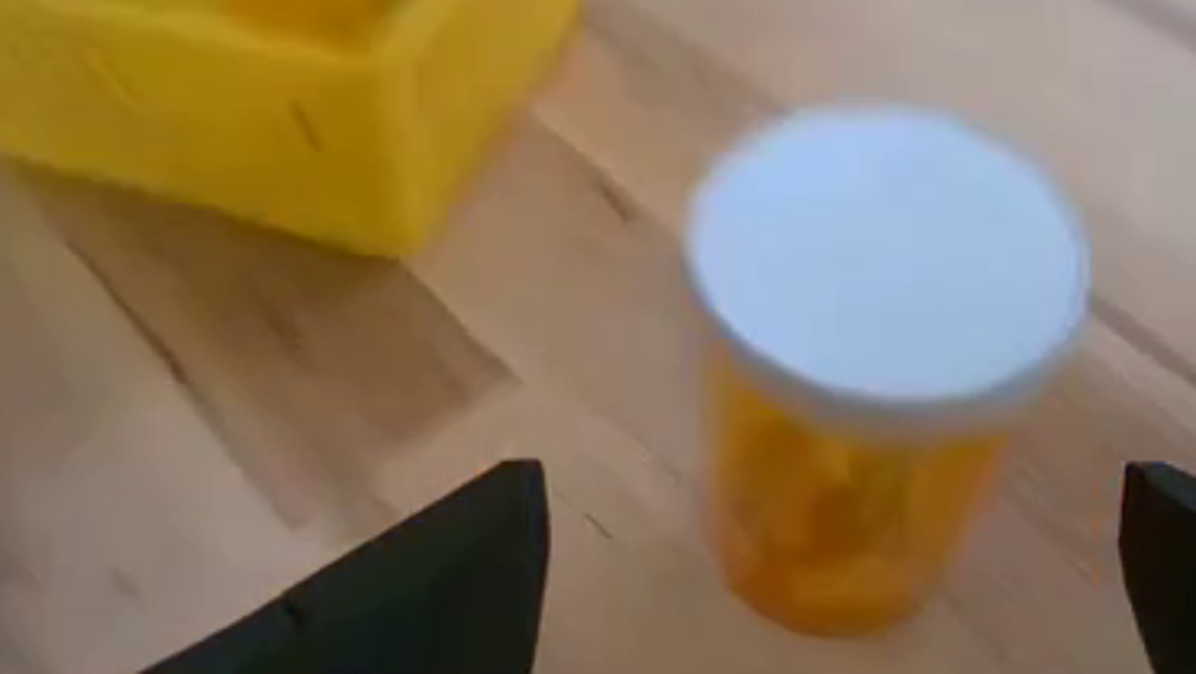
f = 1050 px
**Does the white cap near (884, 237) measure wider than 20 millimeters across? Return a boolean.**
true

